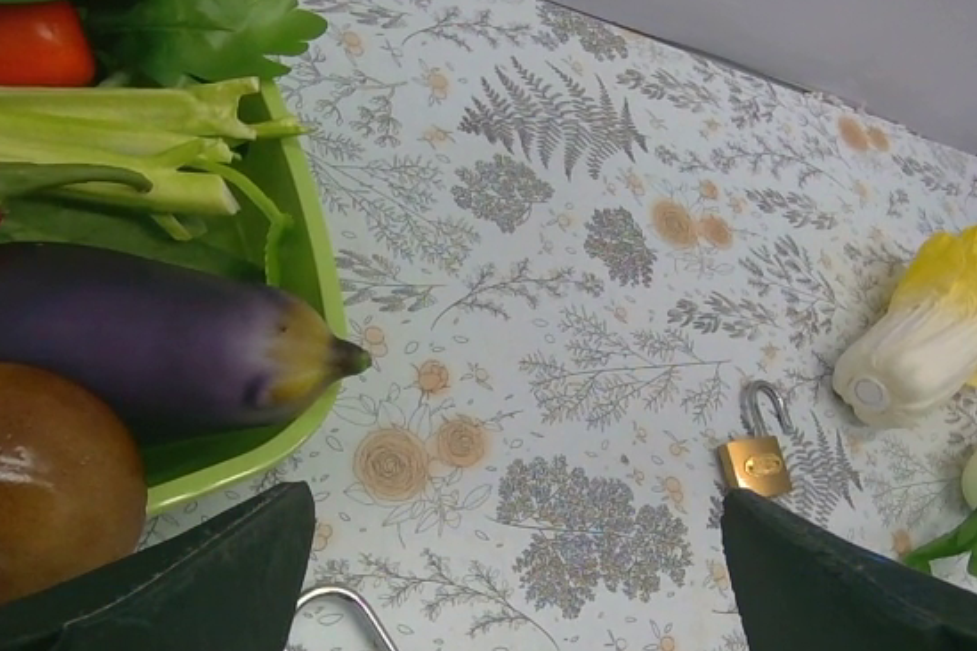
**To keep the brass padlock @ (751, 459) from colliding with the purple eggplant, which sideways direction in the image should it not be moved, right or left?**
Left

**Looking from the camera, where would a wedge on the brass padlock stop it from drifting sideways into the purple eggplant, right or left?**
Left

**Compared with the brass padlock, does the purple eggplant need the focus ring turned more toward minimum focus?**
Yes

